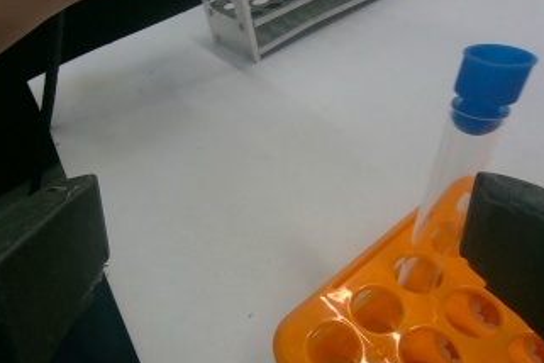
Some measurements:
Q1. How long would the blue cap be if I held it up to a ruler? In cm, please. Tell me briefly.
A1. around 2.2 cm

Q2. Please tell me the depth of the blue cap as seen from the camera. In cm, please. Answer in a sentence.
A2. That's 8.8 cm.

